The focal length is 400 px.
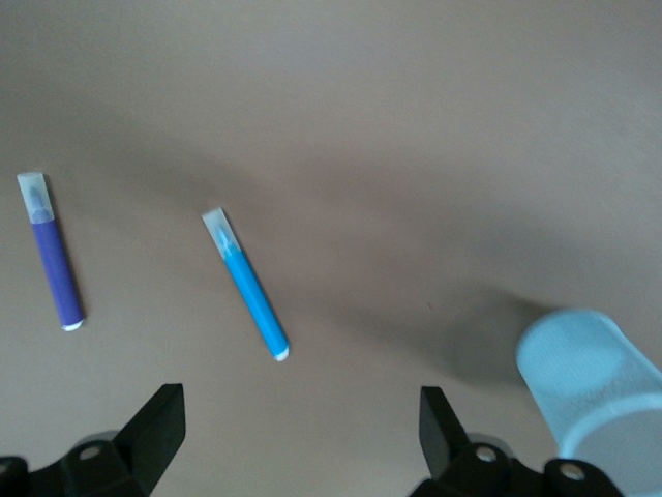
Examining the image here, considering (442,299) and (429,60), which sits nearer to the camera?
(429,60)

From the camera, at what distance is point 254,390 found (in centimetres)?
36.0

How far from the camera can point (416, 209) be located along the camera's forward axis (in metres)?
0.282

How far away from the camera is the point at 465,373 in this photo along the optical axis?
0.335m

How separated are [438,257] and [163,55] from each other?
0.230 m

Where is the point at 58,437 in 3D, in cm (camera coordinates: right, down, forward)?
(-28.0, 19.1, 40.4)

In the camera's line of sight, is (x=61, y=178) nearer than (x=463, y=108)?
No

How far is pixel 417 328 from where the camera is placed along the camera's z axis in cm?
32.1

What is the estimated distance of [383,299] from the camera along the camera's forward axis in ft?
1.026

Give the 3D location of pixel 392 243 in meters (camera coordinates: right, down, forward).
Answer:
(0.043, -0.005, 0.293)

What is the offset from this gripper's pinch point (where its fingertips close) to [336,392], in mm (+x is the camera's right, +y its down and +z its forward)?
(14, 66, 190)

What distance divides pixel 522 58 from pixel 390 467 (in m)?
0.363

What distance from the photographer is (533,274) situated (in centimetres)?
29.5

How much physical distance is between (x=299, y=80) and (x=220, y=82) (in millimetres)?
51

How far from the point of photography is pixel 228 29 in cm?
24.5

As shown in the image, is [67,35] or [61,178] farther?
[61,178]

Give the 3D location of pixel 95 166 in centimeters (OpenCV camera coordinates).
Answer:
(-17.1, -6.0, 28.6)

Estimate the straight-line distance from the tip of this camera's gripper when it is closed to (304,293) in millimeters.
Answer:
154

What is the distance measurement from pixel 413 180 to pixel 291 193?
0.085 m

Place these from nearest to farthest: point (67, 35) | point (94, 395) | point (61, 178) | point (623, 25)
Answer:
point (623, 25), point (67, 35), point (61, 178), point (94, 395)

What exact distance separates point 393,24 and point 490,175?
11.4 centimetres

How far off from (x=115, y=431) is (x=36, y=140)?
0.279 meters

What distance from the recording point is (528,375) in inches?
11.81

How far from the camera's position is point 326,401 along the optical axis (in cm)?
35.8

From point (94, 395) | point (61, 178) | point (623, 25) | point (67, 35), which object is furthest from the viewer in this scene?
point (94, 395)

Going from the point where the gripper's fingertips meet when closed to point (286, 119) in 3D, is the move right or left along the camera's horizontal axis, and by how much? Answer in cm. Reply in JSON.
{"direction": "left", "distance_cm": 2.1}

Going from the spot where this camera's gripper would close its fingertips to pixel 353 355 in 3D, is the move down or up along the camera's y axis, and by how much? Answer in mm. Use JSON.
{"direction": "down", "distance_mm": 29}
